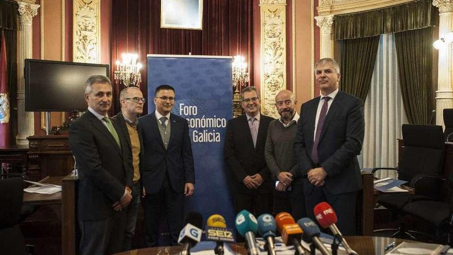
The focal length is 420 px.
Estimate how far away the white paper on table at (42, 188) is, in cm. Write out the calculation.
Opposite edges: (23, 180), (61, 186)
True size across the line of sight ≈ 29.0 cm
Size in the image = sqrt((61 - 23)^2 + (186 - 180)^2) = 38 px
Depth = focal length * true size / size in the image = 420 * 29.0 / 38 = 320.5 cm
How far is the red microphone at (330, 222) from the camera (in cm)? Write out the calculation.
Opposite edges: (320, 202), (348, 254)
True size across the line of sight ≈ 21.1 cm
Size in the image = sqrt((348 - 320)^2 + (254 - 202)^2) = 59 px
Depth = focal length * true size / size in the image = 420 * 21.1 / 59 = 150.2 cm
